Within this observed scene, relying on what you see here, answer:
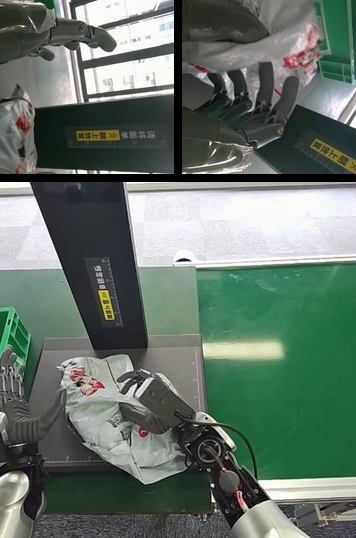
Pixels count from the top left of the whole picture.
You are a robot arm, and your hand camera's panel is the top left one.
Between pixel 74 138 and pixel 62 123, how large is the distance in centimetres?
4.4

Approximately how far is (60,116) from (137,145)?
173mm

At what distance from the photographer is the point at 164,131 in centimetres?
30.3

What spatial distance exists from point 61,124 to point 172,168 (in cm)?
23.2

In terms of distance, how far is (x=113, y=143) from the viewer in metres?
0.332

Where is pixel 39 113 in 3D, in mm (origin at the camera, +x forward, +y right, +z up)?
(390, -118, -65)

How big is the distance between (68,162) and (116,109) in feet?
0.559

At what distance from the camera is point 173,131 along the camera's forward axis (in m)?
0.298

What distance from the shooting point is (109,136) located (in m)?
0.334

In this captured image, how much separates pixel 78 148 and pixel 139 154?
126mm

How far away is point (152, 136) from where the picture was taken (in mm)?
309

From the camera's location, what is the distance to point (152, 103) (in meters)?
0.307

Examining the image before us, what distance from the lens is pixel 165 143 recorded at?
0.993 ft

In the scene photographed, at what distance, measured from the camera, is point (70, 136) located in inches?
14.28

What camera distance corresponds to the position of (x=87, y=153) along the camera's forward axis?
35.2 cm

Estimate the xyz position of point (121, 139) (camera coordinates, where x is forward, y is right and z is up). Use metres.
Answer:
(0.327, 0.068, -0.106)

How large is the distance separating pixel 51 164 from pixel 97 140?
13.7cm

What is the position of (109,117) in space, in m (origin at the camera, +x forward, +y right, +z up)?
(0.332, 0.046, -0.062)
